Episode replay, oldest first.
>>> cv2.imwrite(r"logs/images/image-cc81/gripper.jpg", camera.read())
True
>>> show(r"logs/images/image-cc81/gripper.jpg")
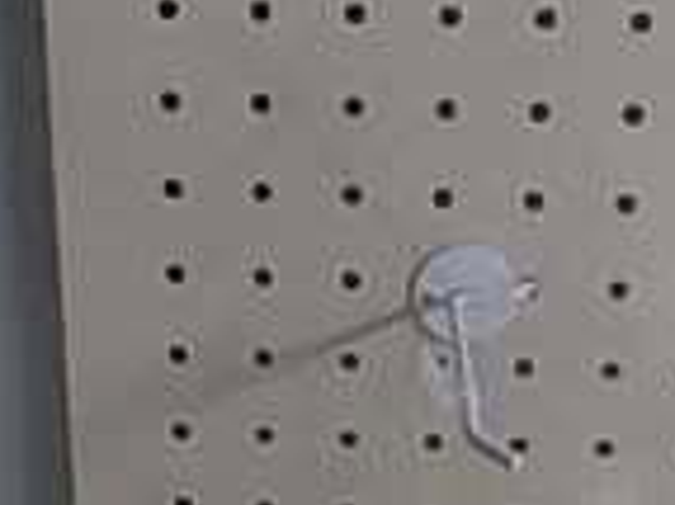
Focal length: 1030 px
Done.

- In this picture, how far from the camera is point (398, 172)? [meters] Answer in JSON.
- {"result_m": 0.322}
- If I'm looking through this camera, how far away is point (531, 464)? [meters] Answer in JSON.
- {"result_m": 0.357}
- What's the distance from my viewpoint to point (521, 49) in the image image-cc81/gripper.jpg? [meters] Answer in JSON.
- {"result_m": 0.306}
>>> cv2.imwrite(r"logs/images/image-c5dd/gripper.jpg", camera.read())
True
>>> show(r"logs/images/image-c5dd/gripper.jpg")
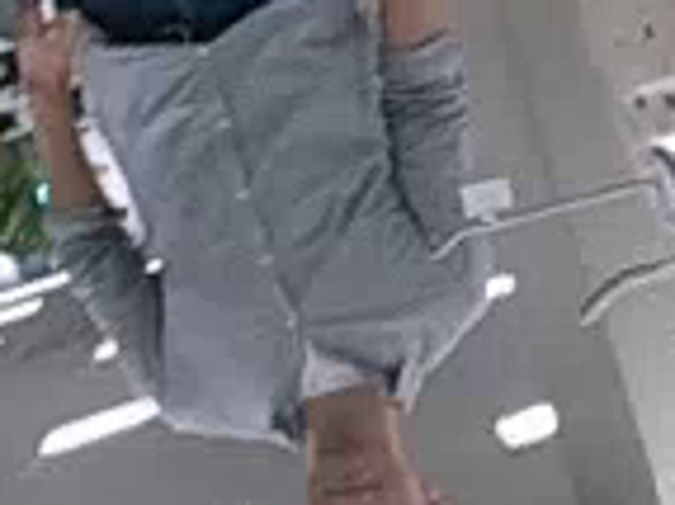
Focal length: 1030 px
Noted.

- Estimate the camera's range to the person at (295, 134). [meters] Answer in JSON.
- {"result_m": 1.201}
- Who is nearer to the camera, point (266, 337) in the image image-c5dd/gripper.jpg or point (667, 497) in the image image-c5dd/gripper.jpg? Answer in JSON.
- {"result": "point (266, 337) in the image image-c5dd/gripper.jpg"}
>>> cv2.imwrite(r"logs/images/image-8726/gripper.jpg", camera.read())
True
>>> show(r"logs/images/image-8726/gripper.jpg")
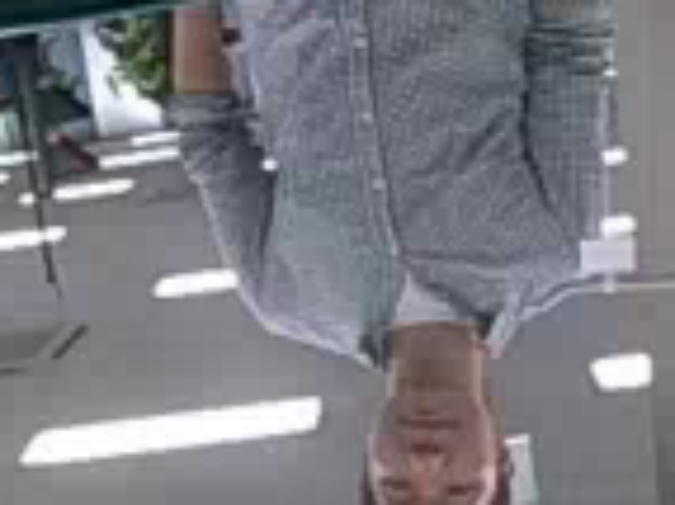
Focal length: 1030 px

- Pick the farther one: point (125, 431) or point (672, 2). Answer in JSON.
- {"result": "point (125, 431)"}
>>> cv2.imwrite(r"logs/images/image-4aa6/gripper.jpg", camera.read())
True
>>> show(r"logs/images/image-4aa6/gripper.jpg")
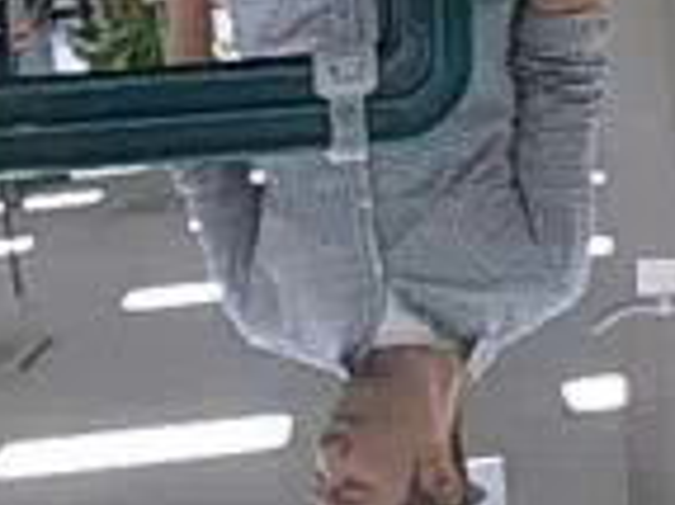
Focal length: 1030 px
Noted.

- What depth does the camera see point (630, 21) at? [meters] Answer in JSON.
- {"result_m": 2.296}
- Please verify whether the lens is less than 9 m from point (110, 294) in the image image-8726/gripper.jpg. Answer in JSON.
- {"result": true}
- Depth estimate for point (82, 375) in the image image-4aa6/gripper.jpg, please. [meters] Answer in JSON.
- {"result_m": 5.282}
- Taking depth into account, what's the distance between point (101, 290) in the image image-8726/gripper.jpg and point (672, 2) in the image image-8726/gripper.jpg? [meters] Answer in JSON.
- {"result_m": 4.650}
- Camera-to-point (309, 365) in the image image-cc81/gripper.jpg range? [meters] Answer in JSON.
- {"result_m": 0.350}
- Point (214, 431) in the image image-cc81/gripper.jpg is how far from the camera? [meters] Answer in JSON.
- {"result_m": 0.361}
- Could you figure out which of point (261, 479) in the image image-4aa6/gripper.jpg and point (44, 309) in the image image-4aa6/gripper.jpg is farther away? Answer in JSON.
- {"result": "point (44, 309) in the image image-4aa6/gripper.jpg"}
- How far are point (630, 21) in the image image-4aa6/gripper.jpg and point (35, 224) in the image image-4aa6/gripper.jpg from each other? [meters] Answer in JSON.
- {"result_m": 5.433}
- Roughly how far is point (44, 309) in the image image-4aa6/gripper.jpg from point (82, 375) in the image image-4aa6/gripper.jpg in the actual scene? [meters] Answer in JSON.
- {"result_m": 0.951}
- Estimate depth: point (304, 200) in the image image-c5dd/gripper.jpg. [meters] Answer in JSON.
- {"result_m": 1.221}
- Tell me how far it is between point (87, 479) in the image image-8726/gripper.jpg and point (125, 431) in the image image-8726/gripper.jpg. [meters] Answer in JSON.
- {"result_m": 0.331}
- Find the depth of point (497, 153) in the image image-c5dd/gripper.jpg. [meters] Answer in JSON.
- {"result_m": 2.561}
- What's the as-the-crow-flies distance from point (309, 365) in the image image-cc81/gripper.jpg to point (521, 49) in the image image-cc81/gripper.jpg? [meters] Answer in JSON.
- {"result_m": 0.127}
